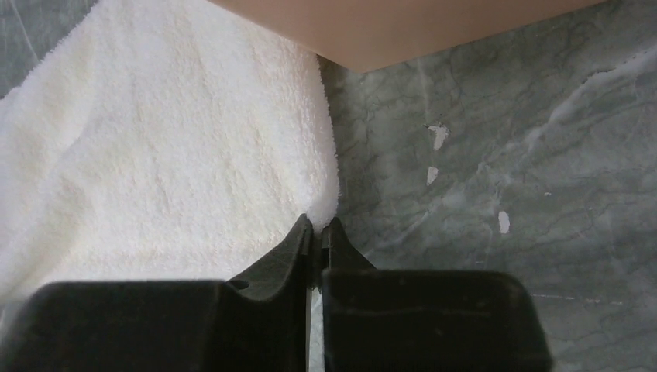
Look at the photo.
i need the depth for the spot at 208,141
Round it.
16cm
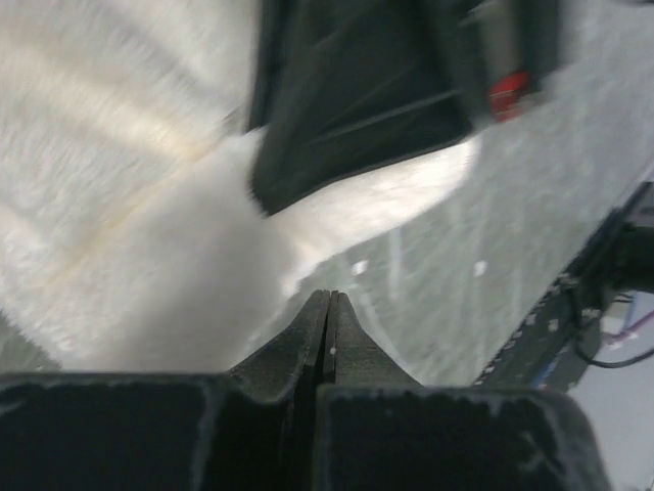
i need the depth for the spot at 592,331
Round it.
41cm
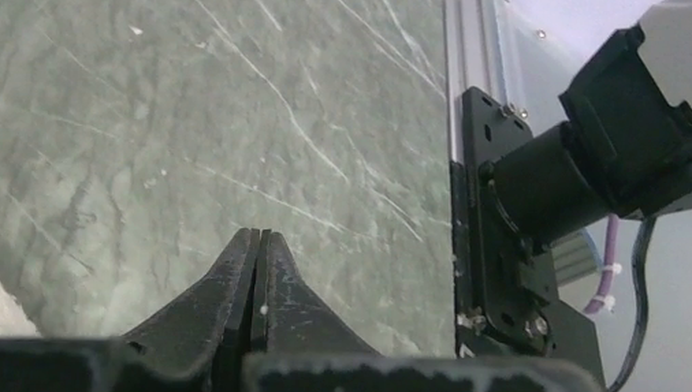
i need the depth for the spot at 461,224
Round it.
37cm
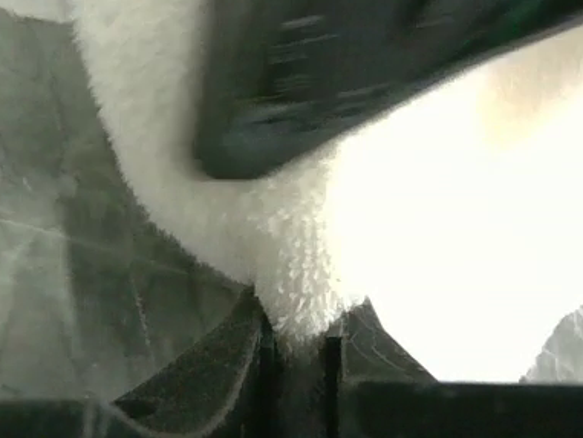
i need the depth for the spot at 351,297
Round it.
11cm
